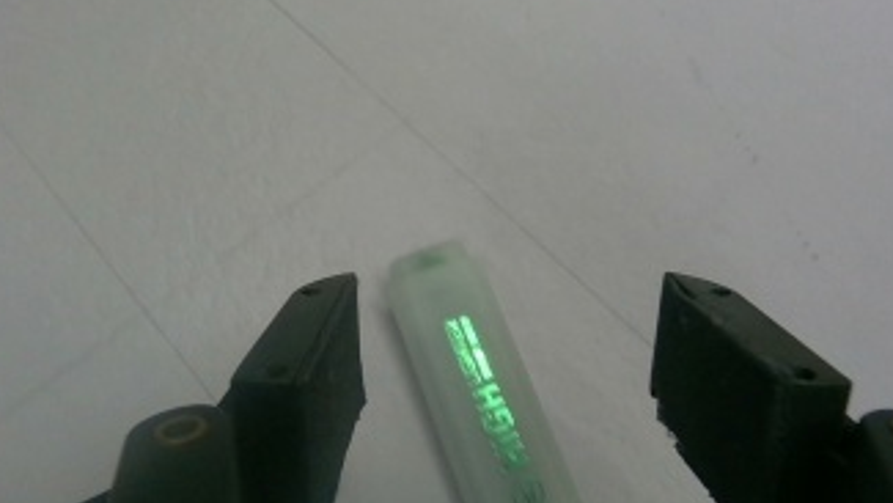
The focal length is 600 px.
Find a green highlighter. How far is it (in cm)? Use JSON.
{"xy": [493, 421], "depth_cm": 14.1}
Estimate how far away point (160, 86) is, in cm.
18.9
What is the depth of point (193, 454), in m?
0.062
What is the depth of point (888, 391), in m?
0.159
